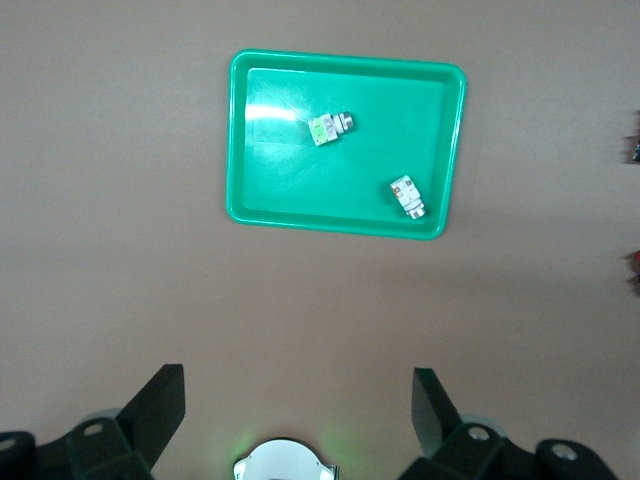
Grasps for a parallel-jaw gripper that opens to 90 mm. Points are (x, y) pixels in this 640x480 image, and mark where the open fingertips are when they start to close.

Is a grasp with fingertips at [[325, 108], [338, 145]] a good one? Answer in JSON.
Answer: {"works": true}

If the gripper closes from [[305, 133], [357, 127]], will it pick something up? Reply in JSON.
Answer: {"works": true}

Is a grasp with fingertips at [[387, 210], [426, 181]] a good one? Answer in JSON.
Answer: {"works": true}

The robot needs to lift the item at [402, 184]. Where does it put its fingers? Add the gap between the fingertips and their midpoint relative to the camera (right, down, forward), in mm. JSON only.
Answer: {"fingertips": [[391, 205], [421, 189]], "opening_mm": 51, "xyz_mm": [128, -73, 597]}

